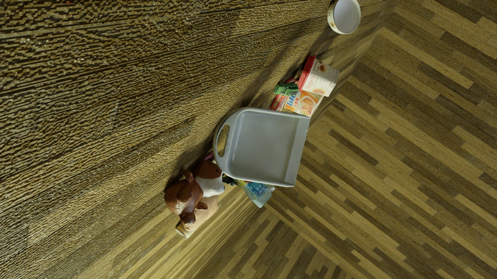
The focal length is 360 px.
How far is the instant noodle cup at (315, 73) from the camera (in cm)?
128.2
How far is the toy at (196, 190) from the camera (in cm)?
96.3
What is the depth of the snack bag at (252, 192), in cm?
140.4
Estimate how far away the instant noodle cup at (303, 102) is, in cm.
140.8
